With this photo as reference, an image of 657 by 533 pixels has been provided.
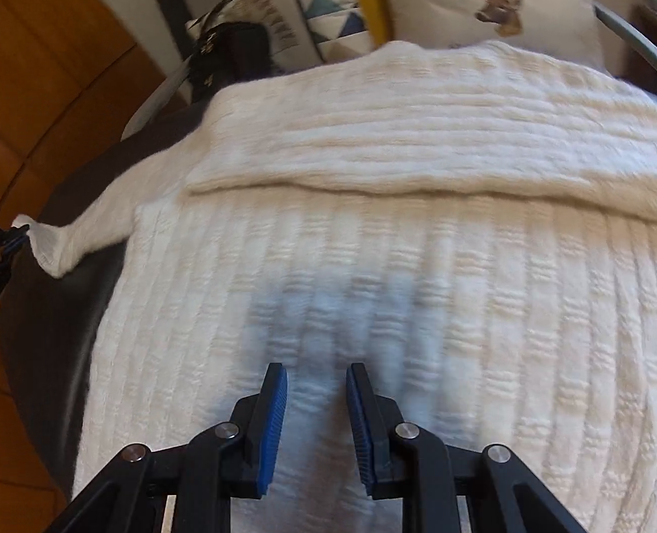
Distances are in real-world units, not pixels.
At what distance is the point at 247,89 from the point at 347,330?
26.2 cm

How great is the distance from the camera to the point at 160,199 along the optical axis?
0.738ft

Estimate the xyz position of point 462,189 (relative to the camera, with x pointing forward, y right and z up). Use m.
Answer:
(0.139, 0.066, 0.039)

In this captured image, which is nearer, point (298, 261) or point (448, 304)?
point (448, 304)

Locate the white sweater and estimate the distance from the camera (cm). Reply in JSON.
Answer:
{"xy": [397, 300], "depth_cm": 12.9}

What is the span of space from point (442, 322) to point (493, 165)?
0.087 meters

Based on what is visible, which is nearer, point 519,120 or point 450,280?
point 450,280

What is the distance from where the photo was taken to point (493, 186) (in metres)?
0.132

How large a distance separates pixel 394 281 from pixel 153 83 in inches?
61.65

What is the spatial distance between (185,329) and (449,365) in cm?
13.7

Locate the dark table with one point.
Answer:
(46, 300)

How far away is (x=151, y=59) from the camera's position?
3.437 feet

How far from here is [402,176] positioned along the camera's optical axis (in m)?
0.153

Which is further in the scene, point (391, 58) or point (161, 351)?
point (391, 58)

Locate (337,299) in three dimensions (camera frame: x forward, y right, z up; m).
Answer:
(0.139, 0.004, -0.015)

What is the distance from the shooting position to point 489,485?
0.053 metres

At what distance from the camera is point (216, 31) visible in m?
0.566

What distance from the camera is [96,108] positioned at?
2.825ft

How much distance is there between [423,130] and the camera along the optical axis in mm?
169
